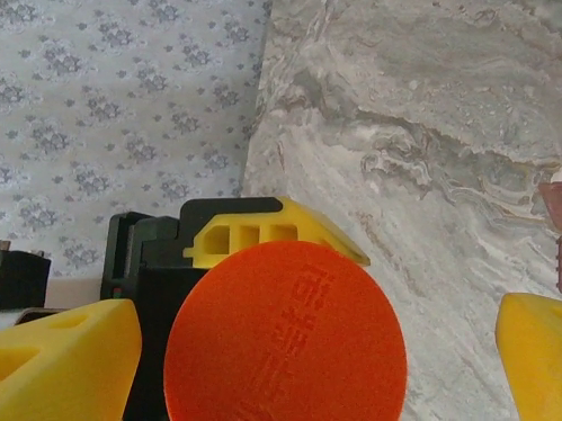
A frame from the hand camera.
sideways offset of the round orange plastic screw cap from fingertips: 0.3 inches to the left
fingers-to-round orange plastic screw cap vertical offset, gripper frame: 0.2 inches down
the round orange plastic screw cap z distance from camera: 3.8 inches
